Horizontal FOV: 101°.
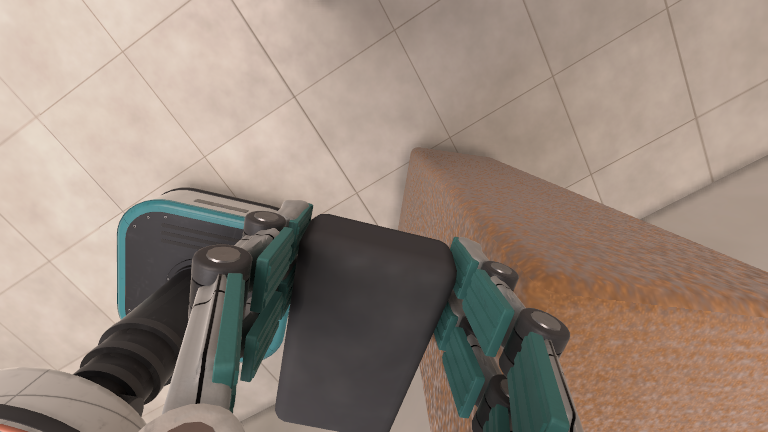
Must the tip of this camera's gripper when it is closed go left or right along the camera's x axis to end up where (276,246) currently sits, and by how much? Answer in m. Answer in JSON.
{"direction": "left", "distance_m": 0.030}

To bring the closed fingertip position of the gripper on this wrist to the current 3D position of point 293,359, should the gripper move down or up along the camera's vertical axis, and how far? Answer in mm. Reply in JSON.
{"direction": "down", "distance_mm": 42}

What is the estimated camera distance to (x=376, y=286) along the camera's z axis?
0.14 meters

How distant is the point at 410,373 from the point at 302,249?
3.35 inches

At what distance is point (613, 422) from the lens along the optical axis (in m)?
0.24

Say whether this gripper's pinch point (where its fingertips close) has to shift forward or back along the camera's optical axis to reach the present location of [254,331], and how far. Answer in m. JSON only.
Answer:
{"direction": "back", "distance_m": 0.042}

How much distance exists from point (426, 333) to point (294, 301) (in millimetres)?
62

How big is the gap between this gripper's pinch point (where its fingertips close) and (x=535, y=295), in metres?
0.13

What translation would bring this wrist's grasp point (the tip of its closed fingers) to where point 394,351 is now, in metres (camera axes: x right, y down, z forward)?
(0.010, 0.035, 0.006)

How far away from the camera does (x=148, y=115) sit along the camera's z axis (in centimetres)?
91.4

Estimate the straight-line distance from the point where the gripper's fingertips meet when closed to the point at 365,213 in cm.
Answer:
87.9

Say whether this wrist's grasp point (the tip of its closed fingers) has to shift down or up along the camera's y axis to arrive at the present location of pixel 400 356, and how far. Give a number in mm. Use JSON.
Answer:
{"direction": "down", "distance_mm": 38}

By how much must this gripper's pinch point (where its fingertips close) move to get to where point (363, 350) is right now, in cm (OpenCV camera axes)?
(-0.5, 3.5, 0.6)

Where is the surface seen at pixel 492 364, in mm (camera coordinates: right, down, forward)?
(41, 56, 119)

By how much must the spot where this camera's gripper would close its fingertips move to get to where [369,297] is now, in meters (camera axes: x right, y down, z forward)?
(-0.002, 0.006, -0.009)

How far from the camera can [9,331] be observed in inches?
44.47

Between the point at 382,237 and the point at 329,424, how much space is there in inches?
4.71

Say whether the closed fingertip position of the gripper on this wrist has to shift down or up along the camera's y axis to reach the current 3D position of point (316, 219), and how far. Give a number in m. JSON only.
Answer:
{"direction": "up", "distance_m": 0.028}

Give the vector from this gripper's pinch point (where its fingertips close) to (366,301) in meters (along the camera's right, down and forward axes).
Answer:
(-0.003, 0.008, -0.007)

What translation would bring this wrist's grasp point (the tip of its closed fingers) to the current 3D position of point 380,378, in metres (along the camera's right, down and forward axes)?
(0.003, 0.053, 0.015)
